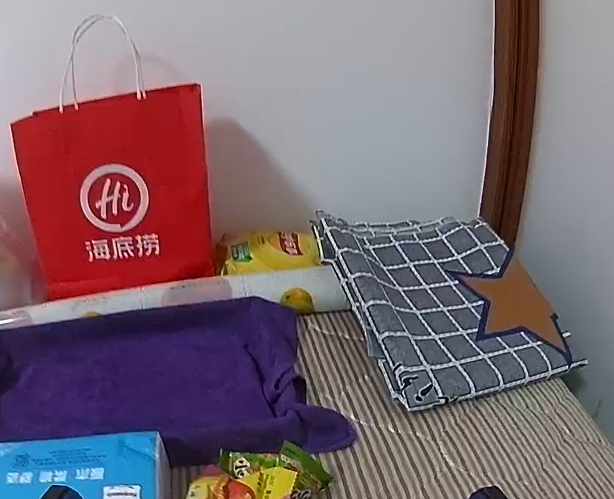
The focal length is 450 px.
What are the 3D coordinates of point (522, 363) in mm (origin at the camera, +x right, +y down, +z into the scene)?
(238, 111, 445)

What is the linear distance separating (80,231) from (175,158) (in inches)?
5.87

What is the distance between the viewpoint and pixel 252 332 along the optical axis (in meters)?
0.490

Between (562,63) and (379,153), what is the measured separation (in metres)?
0.328

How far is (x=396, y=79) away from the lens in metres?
0.649

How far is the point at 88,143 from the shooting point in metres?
0.468

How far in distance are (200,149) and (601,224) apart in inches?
20.11

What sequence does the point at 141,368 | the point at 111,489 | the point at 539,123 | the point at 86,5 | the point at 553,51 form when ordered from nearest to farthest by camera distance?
the point at 111,489, the point at 141,368, the point at 86,5, the point at 553,51, the point at 539,123

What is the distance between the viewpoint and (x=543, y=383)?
45.4 cm

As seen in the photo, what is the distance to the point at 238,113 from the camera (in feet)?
2.046

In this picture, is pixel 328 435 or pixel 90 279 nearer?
pixel 328 435

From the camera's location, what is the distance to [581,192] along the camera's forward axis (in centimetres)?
55.4

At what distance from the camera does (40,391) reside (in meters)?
0.403

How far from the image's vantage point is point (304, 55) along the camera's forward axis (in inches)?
24.04

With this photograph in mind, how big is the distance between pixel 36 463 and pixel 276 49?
0.573m

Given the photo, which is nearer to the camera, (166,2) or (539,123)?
(166,2)

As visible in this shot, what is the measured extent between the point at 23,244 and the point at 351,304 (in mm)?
454

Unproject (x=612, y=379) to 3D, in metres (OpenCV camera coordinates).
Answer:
(0.409, 0.143, 0.486)

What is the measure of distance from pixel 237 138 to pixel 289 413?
41.9cm

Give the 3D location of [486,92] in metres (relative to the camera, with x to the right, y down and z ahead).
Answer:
(0.294, -0.274, 0.683)

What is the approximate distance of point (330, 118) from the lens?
2.144 ft

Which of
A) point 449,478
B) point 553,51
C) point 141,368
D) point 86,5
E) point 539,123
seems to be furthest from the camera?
point 539,123
